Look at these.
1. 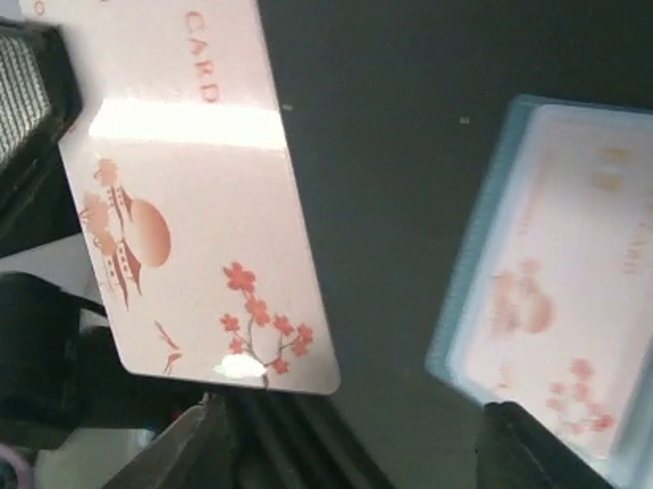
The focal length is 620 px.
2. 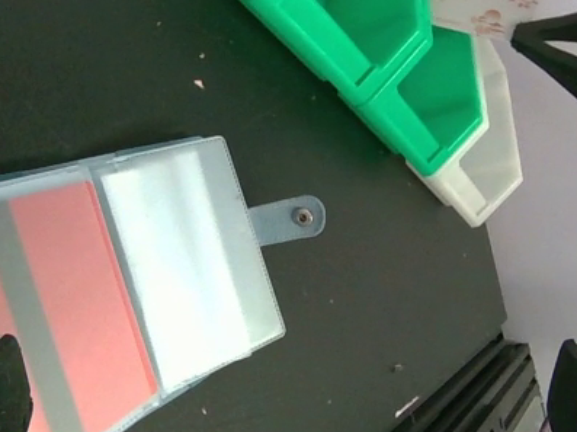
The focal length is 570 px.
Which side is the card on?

right

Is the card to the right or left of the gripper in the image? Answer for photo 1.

left

